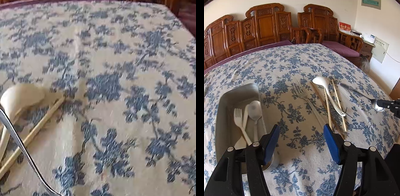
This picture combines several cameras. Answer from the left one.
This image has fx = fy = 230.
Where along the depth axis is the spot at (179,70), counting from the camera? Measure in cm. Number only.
34.4
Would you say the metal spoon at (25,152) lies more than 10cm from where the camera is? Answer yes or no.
yes
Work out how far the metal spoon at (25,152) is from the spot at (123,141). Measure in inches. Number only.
3.9
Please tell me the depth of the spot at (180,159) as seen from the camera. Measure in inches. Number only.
8.4
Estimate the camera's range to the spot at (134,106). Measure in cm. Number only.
27.2
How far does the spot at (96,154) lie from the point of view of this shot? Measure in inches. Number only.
8.5
